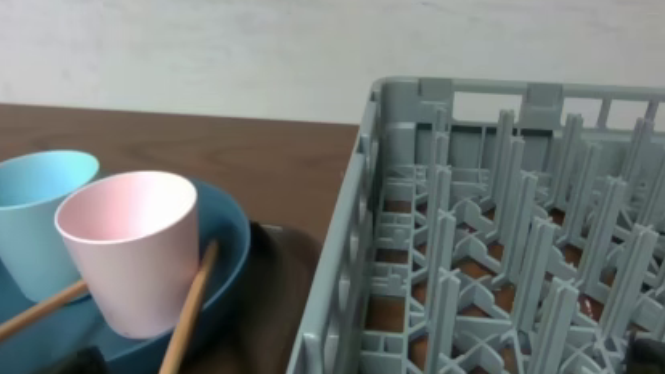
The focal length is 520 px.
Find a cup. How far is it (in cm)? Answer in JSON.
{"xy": [129, 217], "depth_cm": 32.8}
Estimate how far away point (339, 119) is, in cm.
62.8
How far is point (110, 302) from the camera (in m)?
0.298
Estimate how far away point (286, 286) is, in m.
0.370
